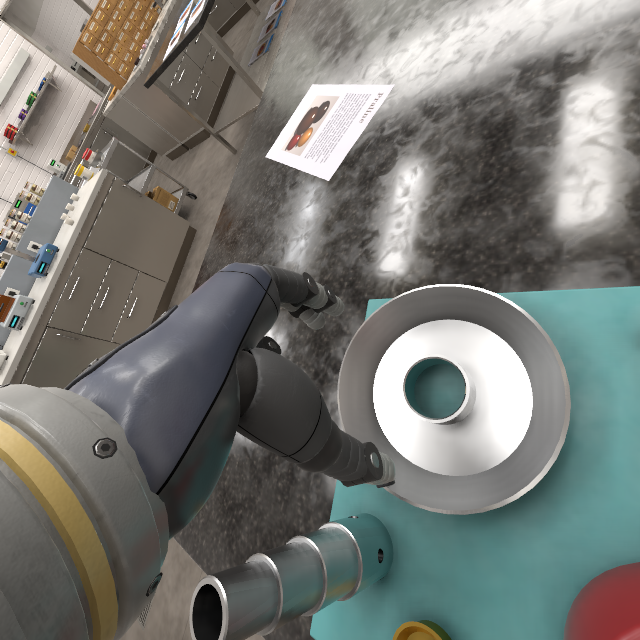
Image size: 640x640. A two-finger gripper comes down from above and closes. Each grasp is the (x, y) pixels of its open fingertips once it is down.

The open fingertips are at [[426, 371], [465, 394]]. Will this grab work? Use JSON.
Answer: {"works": false, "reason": "too_narrow"}

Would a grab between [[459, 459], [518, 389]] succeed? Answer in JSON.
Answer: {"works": false, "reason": "misses"}

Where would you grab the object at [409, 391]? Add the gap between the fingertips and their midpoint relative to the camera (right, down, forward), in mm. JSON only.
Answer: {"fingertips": [[422, 429], [456, 352]], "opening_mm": 90, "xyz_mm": [129, 76, 331]}

